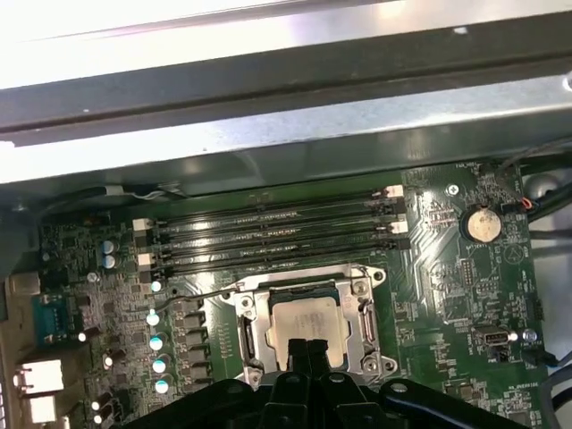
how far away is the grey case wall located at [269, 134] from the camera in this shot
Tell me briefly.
About 70 mm.

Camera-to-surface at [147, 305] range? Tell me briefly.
Roughly 220 mm.

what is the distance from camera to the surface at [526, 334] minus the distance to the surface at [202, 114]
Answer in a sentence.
I'd say 143 mm.

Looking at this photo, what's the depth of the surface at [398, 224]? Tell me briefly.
About 202 mm.

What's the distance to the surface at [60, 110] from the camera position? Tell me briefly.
About 70 mm from the camera.

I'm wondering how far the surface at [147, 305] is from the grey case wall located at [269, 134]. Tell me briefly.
Around 185 mm, point to point.

